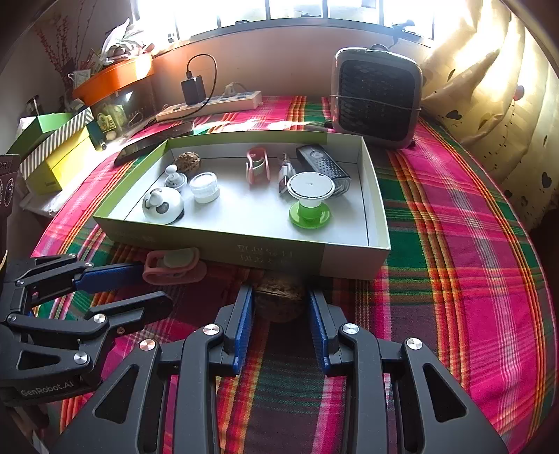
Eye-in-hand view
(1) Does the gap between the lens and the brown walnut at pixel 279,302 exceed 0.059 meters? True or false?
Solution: true
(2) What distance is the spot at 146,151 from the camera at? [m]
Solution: 0.296
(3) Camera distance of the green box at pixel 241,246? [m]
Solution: 0.125
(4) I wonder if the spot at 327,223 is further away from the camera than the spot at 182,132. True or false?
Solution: false
